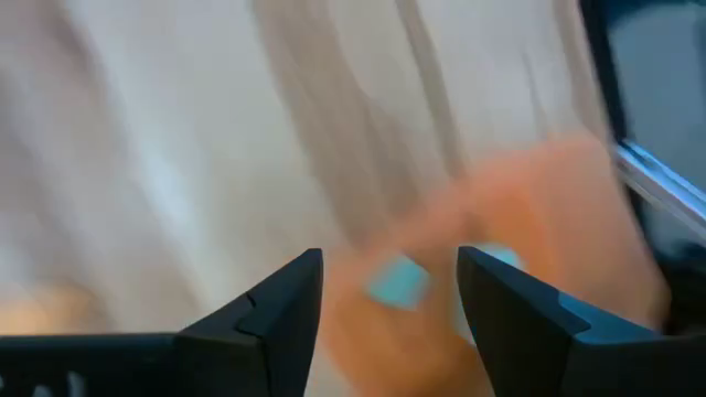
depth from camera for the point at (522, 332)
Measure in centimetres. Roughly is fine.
About 7 cm
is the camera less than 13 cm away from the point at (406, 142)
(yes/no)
No
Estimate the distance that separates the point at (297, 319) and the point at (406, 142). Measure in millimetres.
About 185 mm
